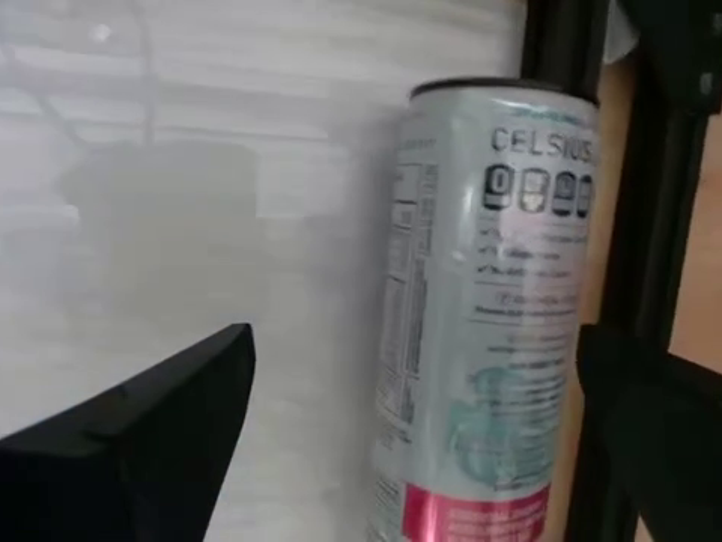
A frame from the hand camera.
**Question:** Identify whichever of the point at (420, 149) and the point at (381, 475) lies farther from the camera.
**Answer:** The point at (381, 475)

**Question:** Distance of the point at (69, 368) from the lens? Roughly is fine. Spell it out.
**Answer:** One hundred forty-nine millimetres

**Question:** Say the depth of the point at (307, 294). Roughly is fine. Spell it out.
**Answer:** One hundred sixty-six millimetres

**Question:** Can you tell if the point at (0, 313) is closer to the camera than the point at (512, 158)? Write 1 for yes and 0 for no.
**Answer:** 0

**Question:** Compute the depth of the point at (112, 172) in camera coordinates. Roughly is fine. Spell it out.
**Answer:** One hundred forty-three millimetres

